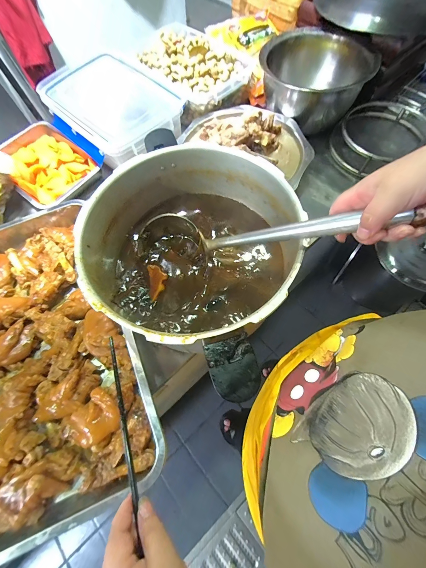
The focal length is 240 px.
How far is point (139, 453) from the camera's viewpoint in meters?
0.40

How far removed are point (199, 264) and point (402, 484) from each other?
0.37 m

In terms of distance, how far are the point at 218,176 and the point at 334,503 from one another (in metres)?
0.47

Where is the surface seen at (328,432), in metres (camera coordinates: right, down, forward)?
(0.091, 0.118, 0.192)

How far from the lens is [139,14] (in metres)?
1.09

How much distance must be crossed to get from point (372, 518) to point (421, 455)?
0.05 m

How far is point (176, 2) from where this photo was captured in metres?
1.14

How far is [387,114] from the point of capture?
2.385 feet

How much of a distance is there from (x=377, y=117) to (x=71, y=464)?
114.5 cm

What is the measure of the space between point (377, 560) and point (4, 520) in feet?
1.71

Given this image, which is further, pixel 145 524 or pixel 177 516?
pixel 177 516

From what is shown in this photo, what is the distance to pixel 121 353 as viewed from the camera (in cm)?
47.0

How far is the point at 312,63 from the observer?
2.313ft

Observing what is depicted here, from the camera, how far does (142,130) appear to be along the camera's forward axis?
671 mm

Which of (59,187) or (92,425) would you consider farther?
(59,187)

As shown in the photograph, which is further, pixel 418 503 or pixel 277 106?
pixel 277 106

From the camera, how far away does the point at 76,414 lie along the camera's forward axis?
16.00 inches

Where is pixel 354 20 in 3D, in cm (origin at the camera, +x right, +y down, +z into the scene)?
(35.6, -66.1, 60.6)

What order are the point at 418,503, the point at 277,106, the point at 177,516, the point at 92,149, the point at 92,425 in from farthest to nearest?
the point at 177,516
the point at 277,106
the point at 92,149
the point at 92,425
the point at 418,503

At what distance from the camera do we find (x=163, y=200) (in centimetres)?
50.0

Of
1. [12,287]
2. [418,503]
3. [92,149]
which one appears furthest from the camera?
[92,149]

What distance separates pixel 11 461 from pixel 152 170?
1.759 feet

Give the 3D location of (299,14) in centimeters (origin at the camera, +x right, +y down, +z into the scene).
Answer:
(25.1, -78.1, 70.1)
